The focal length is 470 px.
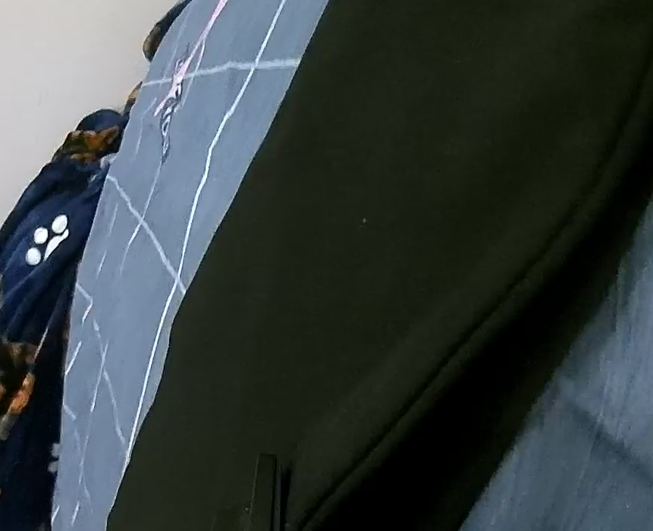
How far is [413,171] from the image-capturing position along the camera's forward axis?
11.4cm

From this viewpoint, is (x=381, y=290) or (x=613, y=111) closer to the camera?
(x=613, y=111)

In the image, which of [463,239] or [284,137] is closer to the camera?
[463,239]

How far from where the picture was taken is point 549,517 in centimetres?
7.1

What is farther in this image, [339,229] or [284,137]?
[284,137]

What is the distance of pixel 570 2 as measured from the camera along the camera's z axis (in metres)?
0.084

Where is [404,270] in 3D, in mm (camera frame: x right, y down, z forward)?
(18, 1, 110)

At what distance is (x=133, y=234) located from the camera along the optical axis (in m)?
0.352

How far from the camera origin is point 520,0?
9.5 centimetres

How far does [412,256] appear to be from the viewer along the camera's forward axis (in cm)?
10.9

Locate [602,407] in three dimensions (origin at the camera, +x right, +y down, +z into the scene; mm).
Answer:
(50, 23, 70)

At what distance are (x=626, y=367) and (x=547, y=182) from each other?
3.8cm

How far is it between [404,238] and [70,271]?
50.6cm

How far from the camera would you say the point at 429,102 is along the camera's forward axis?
0.114m

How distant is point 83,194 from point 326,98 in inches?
19.65

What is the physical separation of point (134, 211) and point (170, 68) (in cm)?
15.2

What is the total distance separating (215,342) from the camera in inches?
6.75
